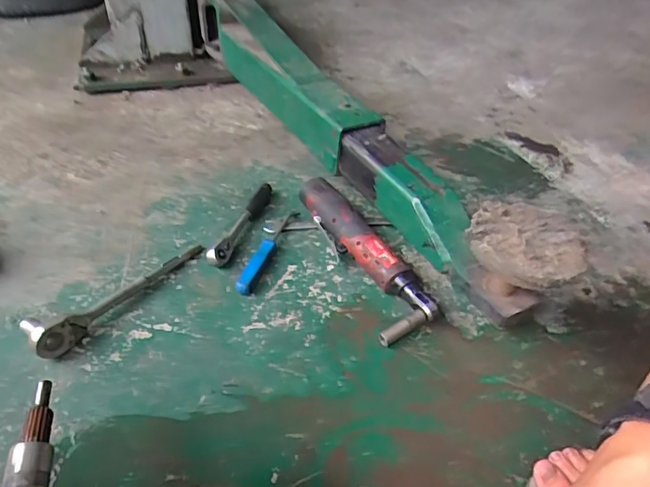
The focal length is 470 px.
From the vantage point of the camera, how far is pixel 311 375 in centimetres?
54.6

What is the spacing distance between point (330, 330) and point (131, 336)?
0.791 ft

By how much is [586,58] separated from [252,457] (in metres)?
1.459

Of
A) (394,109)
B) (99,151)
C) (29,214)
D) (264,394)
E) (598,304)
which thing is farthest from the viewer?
(394,109)

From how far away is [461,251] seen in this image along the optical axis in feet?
1.988

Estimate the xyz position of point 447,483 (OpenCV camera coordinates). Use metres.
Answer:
(0.120, 0.235, 0.464)

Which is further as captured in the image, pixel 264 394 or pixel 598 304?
pixel 598 304

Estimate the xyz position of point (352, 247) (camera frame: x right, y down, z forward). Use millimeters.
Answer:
(39, 6, 663)

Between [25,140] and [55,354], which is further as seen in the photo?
[25,140]

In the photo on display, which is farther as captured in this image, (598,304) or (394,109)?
(394,109)

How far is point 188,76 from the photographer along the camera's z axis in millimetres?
1063

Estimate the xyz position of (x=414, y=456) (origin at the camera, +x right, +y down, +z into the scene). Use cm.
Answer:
(9.1, 21.6, 48.1)

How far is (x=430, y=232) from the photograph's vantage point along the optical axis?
0.619 meters

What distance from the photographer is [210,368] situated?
0.542 meters

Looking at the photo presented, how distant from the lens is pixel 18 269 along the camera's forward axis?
643 millimetres

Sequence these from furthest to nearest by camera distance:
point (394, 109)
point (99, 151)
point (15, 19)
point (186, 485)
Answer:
point (15, 19)
point (394, 109)
point (99, 151)
point (186, 485)

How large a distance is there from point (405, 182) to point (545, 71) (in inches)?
34.80

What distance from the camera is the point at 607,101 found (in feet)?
3.861

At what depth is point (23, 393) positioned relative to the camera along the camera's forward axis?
0.511m

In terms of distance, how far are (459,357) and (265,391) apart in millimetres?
236

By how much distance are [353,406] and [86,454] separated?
0.895ft

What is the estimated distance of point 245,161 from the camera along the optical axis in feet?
2.868

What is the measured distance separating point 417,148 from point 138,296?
0.601 metres
